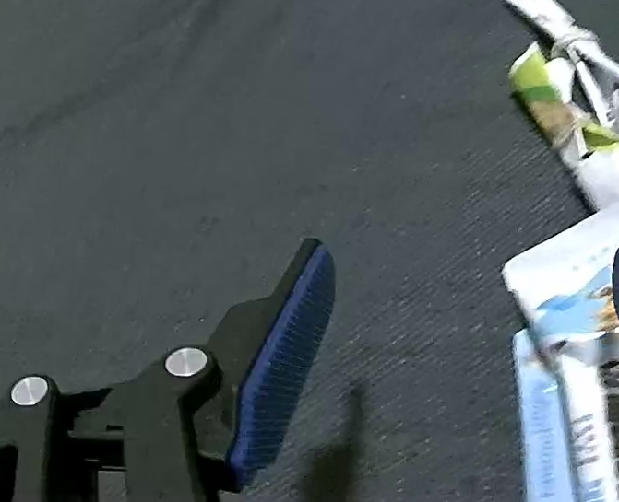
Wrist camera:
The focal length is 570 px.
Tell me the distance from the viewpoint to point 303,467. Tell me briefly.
5.9 in, roughly.
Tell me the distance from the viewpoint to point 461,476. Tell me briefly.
5.5 in, roughly.
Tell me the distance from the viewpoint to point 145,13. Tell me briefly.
11.5 in, roughly.
